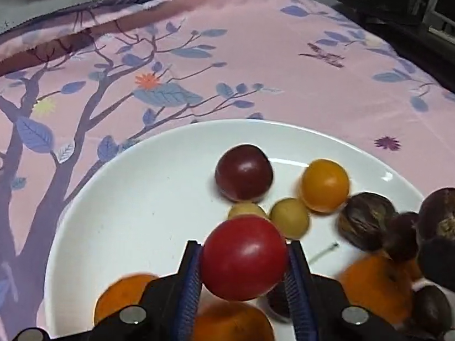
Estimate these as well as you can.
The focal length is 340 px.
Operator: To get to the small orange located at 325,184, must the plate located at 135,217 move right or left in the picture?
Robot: right
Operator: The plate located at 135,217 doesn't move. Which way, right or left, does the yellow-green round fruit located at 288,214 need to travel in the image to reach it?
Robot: left
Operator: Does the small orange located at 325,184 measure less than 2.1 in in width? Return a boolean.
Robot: true
